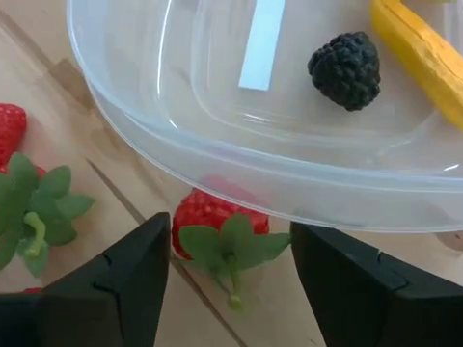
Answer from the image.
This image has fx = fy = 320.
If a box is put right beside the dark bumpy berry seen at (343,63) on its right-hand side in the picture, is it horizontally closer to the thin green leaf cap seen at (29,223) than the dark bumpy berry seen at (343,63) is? no
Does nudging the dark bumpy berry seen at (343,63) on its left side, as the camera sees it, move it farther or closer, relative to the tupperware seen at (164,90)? farther
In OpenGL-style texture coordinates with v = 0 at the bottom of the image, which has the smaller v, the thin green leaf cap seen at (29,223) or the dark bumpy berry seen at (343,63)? the thin green leaf cap
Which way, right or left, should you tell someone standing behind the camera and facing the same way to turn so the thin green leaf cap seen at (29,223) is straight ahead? left
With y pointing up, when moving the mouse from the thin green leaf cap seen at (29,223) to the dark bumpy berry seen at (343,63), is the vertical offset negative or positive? positive
